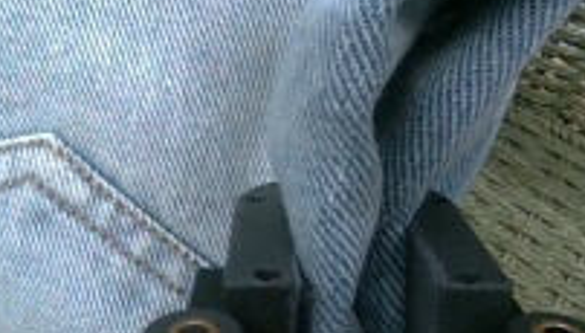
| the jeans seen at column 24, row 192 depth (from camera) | 134 mm |
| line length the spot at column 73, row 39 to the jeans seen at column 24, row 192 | 34 mm |
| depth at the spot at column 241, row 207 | 96 mm |
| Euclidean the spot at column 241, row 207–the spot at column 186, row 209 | 43 mm |
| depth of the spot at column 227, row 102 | 130 mm |
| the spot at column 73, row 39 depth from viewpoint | 132 mm |
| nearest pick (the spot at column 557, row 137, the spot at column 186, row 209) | the spot at column 186, row 209 |
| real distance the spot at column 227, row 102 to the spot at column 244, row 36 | 14 mm |
